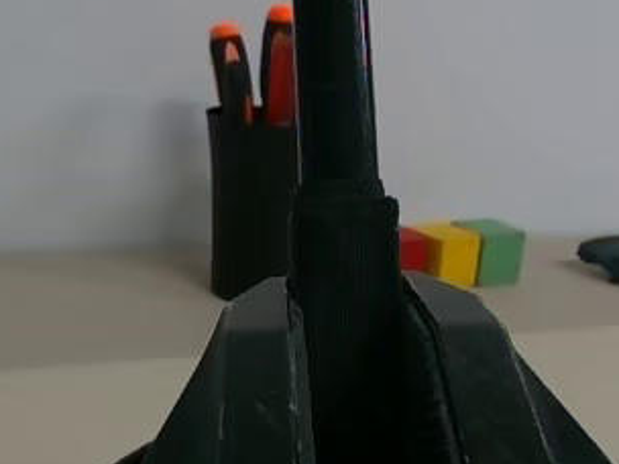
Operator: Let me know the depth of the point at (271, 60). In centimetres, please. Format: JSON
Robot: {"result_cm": 47.3}
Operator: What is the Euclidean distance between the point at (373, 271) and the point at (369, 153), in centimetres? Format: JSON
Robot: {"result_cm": 1.4}
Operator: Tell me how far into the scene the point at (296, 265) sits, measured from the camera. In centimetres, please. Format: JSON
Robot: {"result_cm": 8.9}
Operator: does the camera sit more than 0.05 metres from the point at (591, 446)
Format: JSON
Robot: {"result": true}
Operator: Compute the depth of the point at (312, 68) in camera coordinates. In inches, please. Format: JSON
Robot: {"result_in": 3.6}
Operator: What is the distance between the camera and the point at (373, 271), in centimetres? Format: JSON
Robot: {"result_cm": 8.7}
